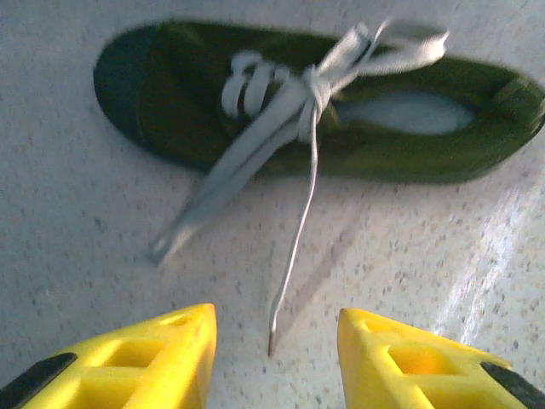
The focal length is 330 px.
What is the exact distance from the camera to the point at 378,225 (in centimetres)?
21.2

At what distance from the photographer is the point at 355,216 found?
0.700ft

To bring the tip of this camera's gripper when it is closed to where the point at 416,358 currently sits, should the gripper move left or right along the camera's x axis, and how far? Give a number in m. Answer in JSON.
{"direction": "right", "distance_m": 0.030}

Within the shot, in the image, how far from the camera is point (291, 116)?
163 millimetres

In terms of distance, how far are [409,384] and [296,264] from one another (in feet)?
0.500

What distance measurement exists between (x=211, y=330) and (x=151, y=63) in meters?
0.178

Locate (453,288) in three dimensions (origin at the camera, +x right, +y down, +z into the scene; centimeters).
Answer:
(11.0, 5.1, 20.0)

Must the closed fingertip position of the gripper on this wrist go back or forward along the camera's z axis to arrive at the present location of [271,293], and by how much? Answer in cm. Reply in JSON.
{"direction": "forward", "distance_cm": 11.3}

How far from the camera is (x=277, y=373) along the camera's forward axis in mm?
195

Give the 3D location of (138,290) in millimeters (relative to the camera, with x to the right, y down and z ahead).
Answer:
(-86, 56, 211)

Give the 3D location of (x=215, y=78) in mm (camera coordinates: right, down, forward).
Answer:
(-33, -73, 192)

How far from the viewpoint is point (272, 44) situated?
0.200 metres

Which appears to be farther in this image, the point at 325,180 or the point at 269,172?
the point at 325,180

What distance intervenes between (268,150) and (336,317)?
0.108m

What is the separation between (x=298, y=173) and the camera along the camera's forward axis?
194 mm

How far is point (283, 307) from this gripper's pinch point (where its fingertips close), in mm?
115

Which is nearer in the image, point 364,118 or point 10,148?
point 364,118

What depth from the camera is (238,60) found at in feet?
0.589

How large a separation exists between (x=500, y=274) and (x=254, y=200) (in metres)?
0.159

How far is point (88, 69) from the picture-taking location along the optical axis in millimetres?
251

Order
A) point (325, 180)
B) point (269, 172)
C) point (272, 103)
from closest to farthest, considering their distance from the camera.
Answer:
point (272, 103) → point (269, 172) → point (325, 180)

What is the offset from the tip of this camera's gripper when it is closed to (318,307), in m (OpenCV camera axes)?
(0.027, 0.029, 0.109)

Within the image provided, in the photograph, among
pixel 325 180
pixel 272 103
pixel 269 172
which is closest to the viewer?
pixel 272 103

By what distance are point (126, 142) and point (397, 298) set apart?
20.9 cm

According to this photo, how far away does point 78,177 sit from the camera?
9.10 inches

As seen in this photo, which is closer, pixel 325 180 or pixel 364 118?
pixel 364 118

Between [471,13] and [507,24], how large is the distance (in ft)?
0.085
